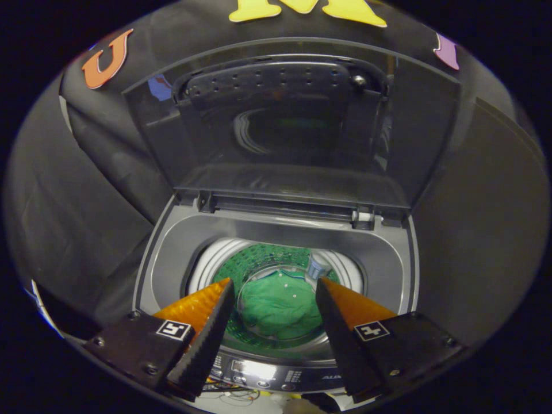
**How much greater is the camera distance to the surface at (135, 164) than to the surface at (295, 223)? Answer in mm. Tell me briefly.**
Around 383 millimeters, I think.

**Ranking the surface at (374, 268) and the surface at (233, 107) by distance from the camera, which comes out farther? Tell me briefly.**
The surface at (374, 268) lies farther out.

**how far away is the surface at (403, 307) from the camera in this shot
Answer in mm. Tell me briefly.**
Maybe 157 millimeters.

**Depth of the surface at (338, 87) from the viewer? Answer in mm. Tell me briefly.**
Maybe 119 millimeters.

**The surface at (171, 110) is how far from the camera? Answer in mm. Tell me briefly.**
Its depth is about 161 millimeters.

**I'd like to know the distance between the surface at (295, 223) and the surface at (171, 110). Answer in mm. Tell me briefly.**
Approximately 222 millimeters.

